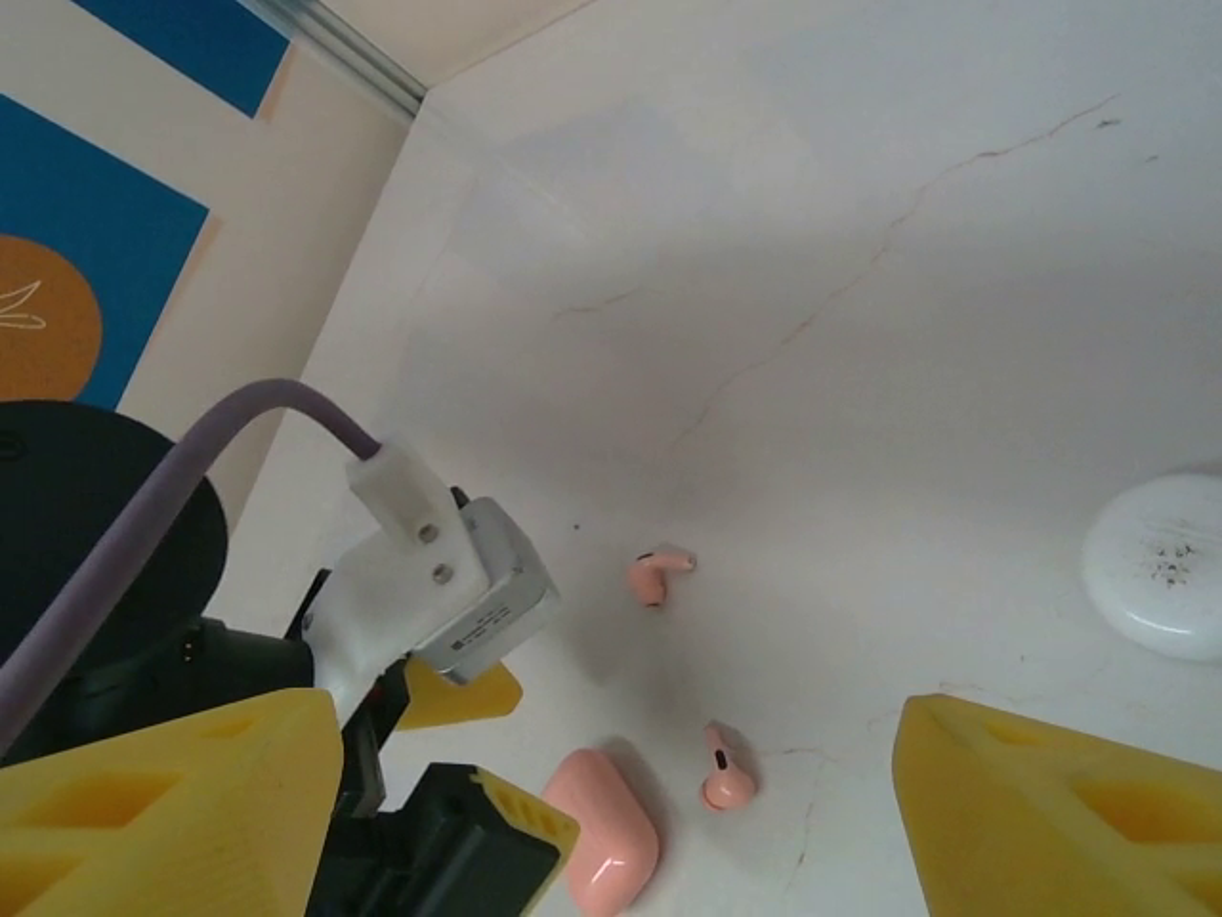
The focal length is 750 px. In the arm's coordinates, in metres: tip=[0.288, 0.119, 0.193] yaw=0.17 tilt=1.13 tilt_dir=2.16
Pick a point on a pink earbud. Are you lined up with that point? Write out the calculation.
Pink earbud: at (646, 574)
Where the gripper would land if lowered vertically: (1036, 812)
Offset right in the picture ≈ -0.132 m
Offset up in the picture ≈ 0.101 m
Picture right, in the arm's axes = (cos(yaw), sin(yaw)) = (cos(0.17), sin(0.17)) = (0.986, 0.169)
Picture up, in the arm's axes = (-sin(yaw), cos(yaw)) = (-0.169, 0.986)
Move = offset right × picture right + offset up × picture up = -0.132 × (0.986, 0.169) + 0.101 × (-0.169, 0.986) = (-0.147, 0.077) m
Target = tip + move = (0.288, 0.119) + (-0.147, 0.077) = (0.141, 0.196) m
Distance to move = √((-0.147)² + 0.077²) = 0.166 m
Lined up (within 0.02 m)? 0.166 ≥ 0.02, so no
